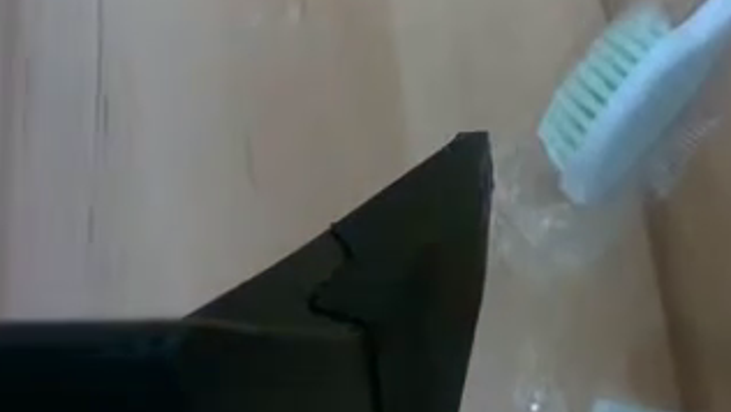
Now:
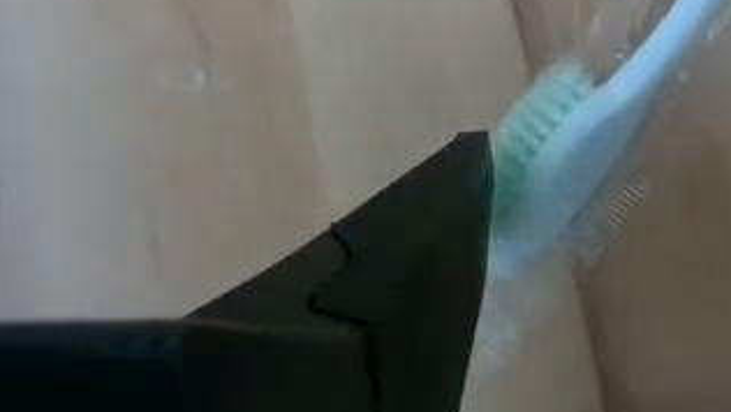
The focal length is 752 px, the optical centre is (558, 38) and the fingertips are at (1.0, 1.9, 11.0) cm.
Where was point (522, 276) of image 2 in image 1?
[595, 205]
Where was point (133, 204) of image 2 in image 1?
[230, 135]
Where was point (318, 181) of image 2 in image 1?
[401, 122]
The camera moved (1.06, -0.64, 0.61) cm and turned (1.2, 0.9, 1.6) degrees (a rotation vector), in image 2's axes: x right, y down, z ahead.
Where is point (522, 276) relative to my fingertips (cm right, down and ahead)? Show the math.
Match in image 1: (595, 205)
Lens distortion: small
With the camera's turn undone = (595, 205) rotated by (-1.2, -0.9, -1.6) degrees = (588, 221)
Disparity in x = 588 - 522 = 66 px
Pixels from centre = 588 - 558 = 30 px
Depth = (focal length * move right - pixels from centre * move ahead) / disparity = (752 * 1.06 - 30 * 0.61) / 66 = (797.12 - 18.3) / 66 = 778.82 / 66 = 11.8 cm
Right of the camera = (x - centre x) * depth / focal length = (522 - 558) * 11.8 / 752 = -0.6 cm
Down from the camera = (y - centre y) * depth / focal length = (276 - 38) * 11.8 / 752 = 3.7 cm
Offset = (right, down, depth) - fingertips = (-0.6, 3.7, 11.8) - (1.0, 1.9, 11.0) = (-1.6, 1.8, 0.8) cm
Is that point where the fingertips would close? no
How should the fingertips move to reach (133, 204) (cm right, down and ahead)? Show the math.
Match in image 1: (230, 135)
Lens distortion: small
With the camera's turn undone = (230, 135) rotated by (-1.2, -0.9, -1.6) degrees = (218, 161)
Disparity in x = 218 - 133 = 85 px
Pixels from centre = 218 - 558 = -340 px
Depth = (focal length * move right - pixels from centre * move ahead) / disparity = (752 * 1.06 - (-340) * 0.61) / 85 = (797.12 - (-207.4)) / 85 = 1004.52 / 85 = 11.8 cm
Right of the camera = (x - centre x) * depth / focal length = (133 - 558) * 11.8 / 752 = -6.7 cm
Down from the camera = (y - centre y) * depth / focal length = (204 - 38) * 11.8 / 752 = 2.6 cm
Offset = (right, down, depth) - fingertips = (-6.7, 2.6, 11.8) - (1.0, 1.9, 11.0) = (-7.7, 0.7, 0.8) cm
Is that point where the fingertips would close? no
